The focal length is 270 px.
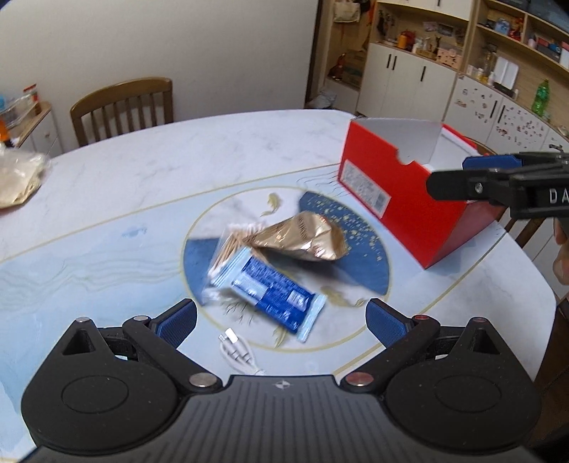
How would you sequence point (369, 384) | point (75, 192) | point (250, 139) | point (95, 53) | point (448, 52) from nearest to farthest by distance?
point (369, 384) → point (75, 192) → point (250, 139) → point (95, 53) → point (448, 52)

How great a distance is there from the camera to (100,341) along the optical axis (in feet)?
0.23

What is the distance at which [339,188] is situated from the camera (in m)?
0.40

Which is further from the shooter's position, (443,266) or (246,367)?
(443,266)

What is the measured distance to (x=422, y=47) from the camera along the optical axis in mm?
1729

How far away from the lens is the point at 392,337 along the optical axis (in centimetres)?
10.1

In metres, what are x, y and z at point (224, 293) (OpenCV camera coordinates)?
(-0.056, 0.057, 0.255)

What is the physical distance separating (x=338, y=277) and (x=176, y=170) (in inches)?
12.05

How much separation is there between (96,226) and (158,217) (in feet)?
0.31

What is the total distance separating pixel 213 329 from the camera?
22.4cm

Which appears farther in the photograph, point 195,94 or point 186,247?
point 195,94

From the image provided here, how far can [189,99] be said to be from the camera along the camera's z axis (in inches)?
40.52

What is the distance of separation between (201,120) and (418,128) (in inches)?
18.71

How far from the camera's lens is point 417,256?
12.06 inches

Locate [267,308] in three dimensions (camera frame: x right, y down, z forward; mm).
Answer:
(-12, 64, 226)

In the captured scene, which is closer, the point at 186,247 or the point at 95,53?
the point at 186,247

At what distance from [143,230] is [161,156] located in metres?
0.20

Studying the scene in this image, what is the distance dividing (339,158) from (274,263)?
283 millimetres

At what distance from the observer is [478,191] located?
0.13 m

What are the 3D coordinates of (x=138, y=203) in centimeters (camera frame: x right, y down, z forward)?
(-20.5, -4.7, 33.5)

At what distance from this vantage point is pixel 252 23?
88.0 centimetres

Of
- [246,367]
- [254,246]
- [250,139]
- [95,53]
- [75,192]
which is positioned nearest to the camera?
[246,367]

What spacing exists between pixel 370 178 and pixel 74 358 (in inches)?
14.61
